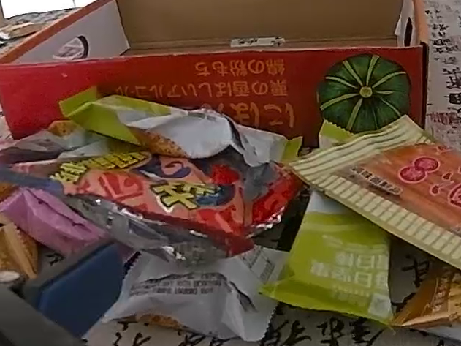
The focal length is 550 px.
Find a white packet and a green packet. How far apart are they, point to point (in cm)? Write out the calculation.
White packet: at (216, 300), depth ≈ 21.0 cm
Green packet: at (337, 260), depth ≈ 22.4 cm
Offset in the image plane ≈ 5.1 cm
Depth offset = 22.4 - 21.0 = 1.4 cm
Total distance = √(offset in the image plane² + depth offset²) = √(5.1² + 1.4²) = 5.3 cm
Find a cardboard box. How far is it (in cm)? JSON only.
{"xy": [261, 53], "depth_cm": 33.3}
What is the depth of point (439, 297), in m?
0.21
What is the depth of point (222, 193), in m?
0.21
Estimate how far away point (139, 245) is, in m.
0.19
